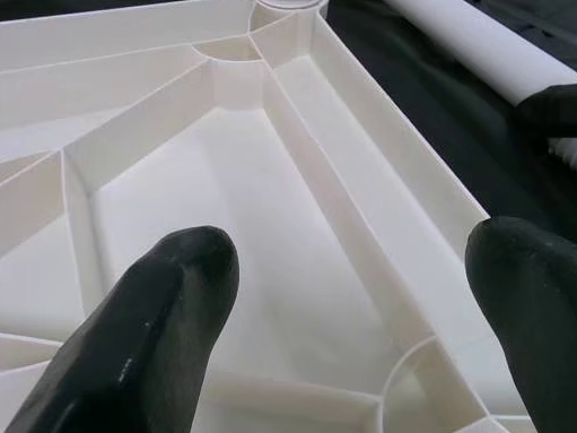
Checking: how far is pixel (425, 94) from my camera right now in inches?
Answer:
11.7 in.
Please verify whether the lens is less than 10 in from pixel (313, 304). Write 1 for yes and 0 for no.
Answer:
1
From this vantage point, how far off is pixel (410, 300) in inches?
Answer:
6.9 in.
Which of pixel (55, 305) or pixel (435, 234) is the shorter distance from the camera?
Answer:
Pixel (55, 305).
